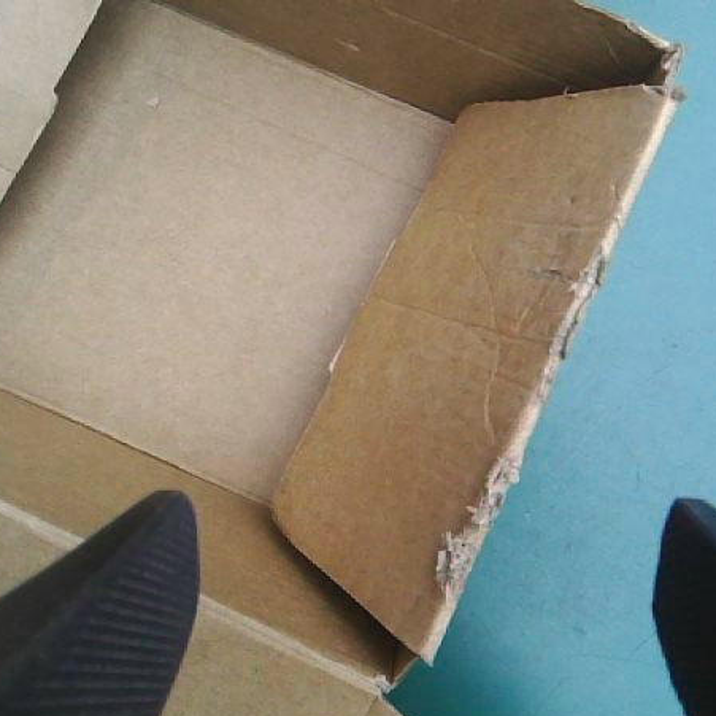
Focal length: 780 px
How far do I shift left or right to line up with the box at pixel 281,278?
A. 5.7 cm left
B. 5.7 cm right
A. 5.7 cm left

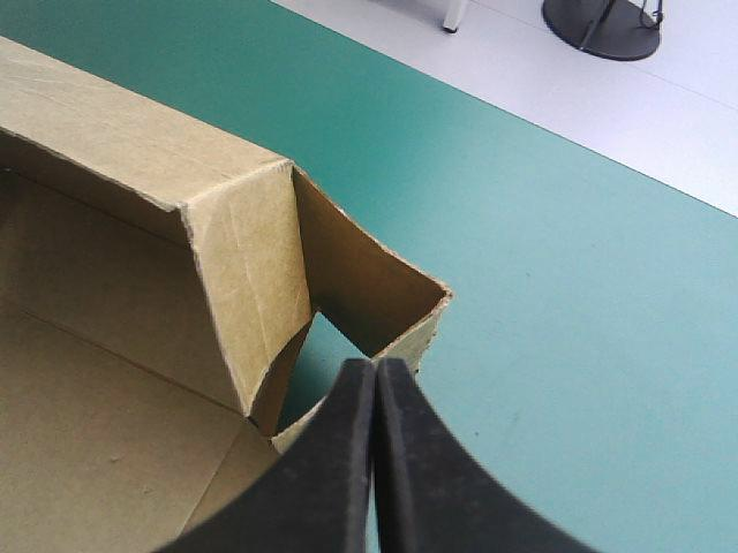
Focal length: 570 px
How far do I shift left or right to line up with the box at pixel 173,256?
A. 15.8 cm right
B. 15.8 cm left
B. 15.8 cm left

